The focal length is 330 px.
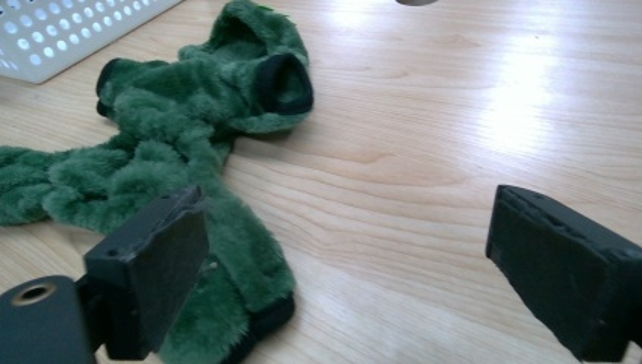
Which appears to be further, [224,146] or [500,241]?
[224,146]

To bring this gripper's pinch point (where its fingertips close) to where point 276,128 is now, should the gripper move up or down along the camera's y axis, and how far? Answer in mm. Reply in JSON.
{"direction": "up", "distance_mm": 44}

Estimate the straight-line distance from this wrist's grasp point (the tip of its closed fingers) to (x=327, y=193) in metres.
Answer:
0.084

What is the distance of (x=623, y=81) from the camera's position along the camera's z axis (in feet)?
0.758

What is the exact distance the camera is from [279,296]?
14.5cm

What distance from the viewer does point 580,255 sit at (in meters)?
0.064

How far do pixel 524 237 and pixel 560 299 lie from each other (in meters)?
0.015

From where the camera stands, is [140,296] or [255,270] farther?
[255,270]

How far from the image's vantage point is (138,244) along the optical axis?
64 mm

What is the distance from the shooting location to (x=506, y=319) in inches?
5.47

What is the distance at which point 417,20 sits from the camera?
33.5 centimetres

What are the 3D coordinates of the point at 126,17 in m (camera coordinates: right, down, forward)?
(-0.235, -0.201, 0.396)

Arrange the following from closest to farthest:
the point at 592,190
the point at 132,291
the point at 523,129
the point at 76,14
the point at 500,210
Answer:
the point at 132,291 < the point at 500,210 < the point at 592,190 < the point at 523,129 < the point at 76,14

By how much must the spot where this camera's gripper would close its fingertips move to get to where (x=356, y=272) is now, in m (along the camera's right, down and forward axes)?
(0.009, 0.035, 0.048)

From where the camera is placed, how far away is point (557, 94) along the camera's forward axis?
23.0 centimetres

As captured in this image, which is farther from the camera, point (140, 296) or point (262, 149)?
point (262, 149)

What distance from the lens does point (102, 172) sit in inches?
7.85

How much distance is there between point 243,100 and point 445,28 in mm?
221

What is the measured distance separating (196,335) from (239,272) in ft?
0.100

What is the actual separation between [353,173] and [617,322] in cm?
15.1

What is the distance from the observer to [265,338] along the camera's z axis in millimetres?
145

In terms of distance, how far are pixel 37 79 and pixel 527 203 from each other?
0.436m

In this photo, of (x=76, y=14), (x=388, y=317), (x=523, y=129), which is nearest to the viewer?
(x=388, y=317)

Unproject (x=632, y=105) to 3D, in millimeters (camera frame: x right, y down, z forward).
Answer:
(205, -51, 214)

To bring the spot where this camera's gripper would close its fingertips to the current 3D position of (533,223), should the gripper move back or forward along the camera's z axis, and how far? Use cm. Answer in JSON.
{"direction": "back", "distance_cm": 3.7}

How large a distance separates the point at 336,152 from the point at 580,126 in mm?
156

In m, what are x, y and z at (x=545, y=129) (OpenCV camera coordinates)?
(0.146, -0.034, 0.210)
